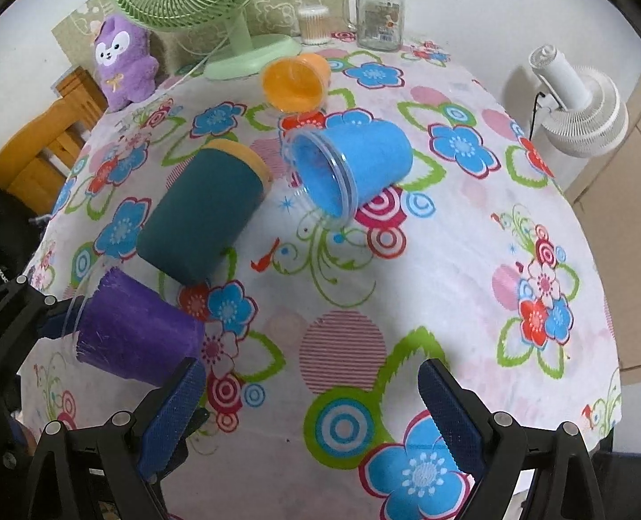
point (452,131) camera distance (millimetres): 259
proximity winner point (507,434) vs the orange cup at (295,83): point (507,434)
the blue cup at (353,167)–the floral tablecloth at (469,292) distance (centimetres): 12.2
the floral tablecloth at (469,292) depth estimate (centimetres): 18.3
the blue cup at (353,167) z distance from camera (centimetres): 16.0
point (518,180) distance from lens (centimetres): 22.6
